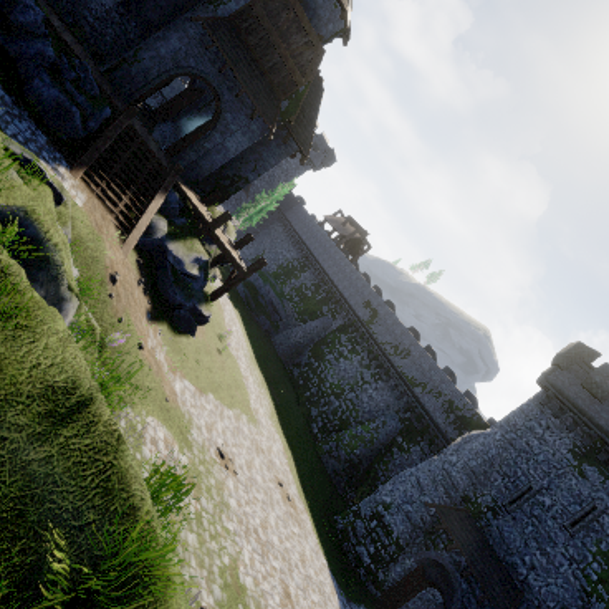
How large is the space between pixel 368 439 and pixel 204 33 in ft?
89.8

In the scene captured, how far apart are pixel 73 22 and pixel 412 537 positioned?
30.1 m

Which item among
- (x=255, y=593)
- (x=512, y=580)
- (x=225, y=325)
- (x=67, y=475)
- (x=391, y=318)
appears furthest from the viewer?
(x=391, y=318)

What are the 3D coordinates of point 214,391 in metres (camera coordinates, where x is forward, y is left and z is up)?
(24.40, 4.00, -3.59)

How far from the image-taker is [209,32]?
2096 cm

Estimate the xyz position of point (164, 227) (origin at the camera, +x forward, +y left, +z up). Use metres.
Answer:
(20.61, 5.51, 3.15)

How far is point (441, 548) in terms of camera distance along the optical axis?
93.5 feet

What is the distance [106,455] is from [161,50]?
2043cm

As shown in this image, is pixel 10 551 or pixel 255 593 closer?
pixel 10 551

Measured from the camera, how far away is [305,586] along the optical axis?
20850 mm

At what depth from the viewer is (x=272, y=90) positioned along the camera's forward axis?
23648 millimetres

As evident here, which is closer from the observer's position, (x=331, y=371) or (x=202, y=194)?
(x=202, y=194)

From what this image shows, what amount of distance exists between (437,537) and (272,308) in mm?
25806

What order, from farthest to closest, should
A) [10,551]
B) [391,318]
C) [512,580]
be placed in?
[391,318]
[512,580]
[10,551]

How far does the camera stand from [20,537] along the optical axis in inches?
197

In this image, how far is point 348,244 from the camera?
6209 centimetres

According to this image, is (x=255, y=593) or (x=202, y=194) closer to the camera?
(x=255, y=593)

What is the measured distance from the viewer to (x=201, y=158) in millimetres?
24387

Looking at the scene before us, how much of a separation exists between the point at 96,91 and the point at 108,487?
16.8m

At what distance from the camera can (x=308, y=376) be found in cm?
4610

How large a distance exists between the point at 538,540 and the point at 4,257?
88.6 ft

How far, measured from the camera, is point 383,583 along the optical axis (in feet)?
94.6

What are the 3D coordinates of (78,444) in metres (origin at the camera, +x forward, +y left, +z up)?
(5.66, 2.28, -1.34)
